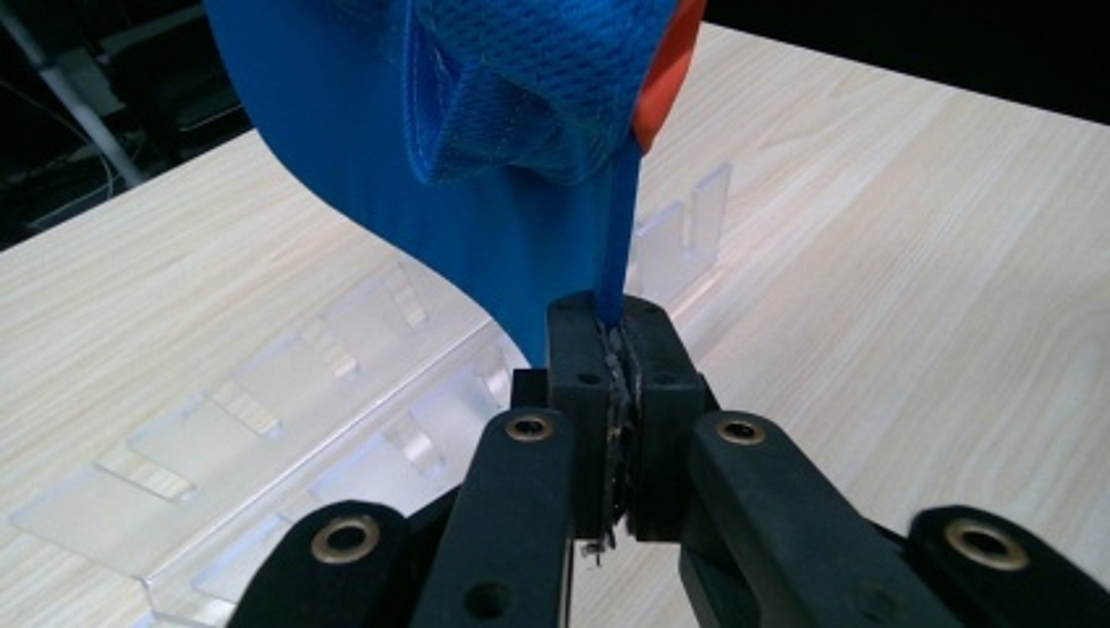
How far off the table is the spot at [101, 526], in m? 0.040 metres
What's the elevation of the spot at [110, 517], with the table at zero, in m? 0.041 metres
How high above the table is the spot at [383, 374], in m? 0.017 metres
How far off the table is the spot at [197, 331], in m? 0.000 metres
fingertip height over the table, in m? 0.135 metres
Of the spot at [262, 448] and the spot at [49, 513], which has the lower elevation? The spot at [262, 448]
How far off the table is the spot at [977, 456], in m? 0.000 metres
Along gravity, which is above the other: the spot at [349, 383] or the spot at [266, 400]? The spot at [266, 400]
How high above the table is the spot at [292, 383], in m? 0.046 metres
